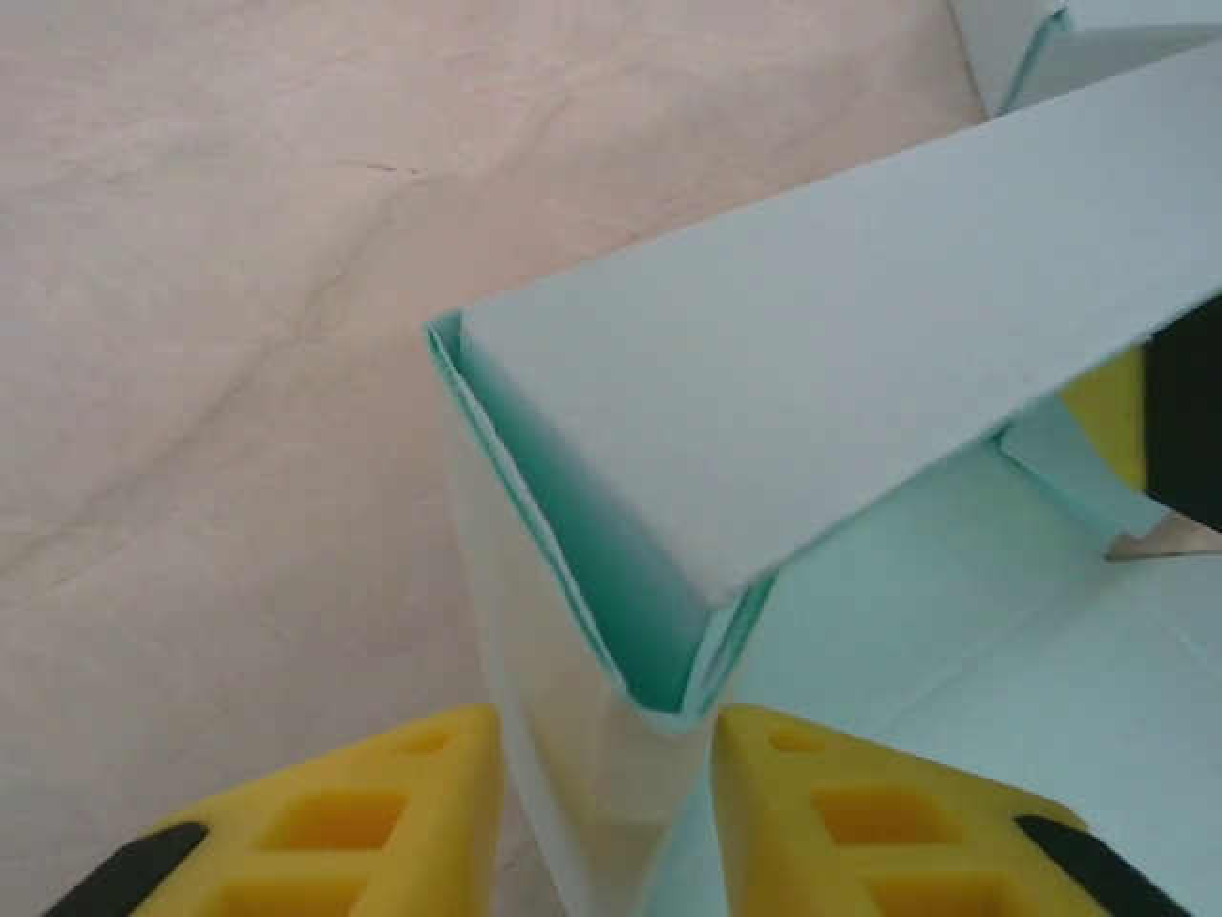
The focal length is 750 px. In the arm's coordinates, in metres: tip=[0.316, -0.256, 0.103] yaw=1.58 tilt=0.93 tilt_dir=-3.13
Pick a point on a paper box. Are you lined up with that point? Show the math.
Paper box: pixel (722, 428)
Where the gripper would land if it went straight down: (607, 789)
Gap right in the image ≈ 0.011 m
Gap up in the image ≈ 0.021 m
Image right, in the arm's axes = (cos(yaw), sin(yaw)) = (cos(1.58), sin(1.58)) = (-0.009, 1.000)
Image up, in the arm's axes = (-sin(yaw), cos(yaw)) = (-1.000, -0.009)
Move = gap right × image right + gap up × image up = 0.011 × (-0.009, 1.000) + 0.021 × (-1.000, -0.009) = (-0.021, 0.011) m
Target = tip + move = (0.316, -0.256) + (-0.021, 0.011) = (0.295, -0.245) m
Distance to move = √((-0.021)² + 0.011²) = 0.024 m
Lined up (within 0.02 m)? 0.024 ≥ 0.02, so no
